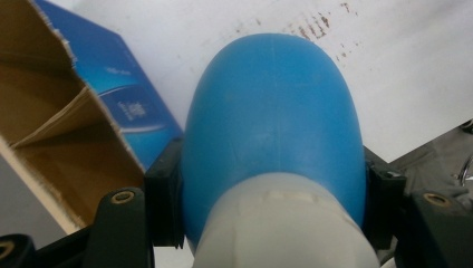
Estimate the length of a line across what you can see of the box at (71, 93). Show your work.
Physical size ≈ 18.0 cm
Edge pixels: (4, 139), (131, 54)
Size in the image = √((131 - 4)² + (139 - 54)²) = 153 px
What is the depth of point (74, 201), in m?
0.252
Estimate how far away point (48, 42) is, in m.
0.292
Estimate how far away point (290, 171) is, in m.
0.068
